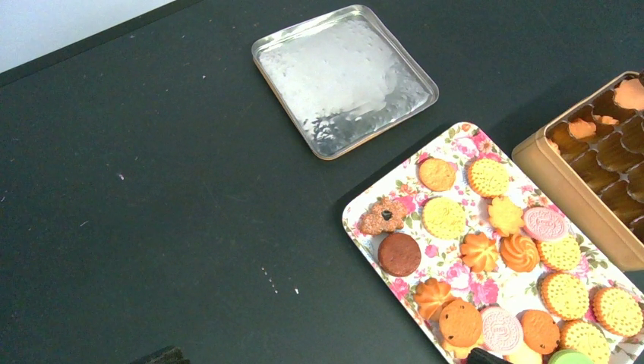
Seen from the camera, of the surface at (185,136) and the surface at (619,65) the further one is the surface at (619,65).
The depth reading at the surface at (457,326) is 12 inches.
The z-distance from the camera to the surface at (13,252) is 13 inches.
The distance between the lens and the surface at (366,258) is 14 inches.
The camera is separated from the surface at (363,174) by 15 inches.
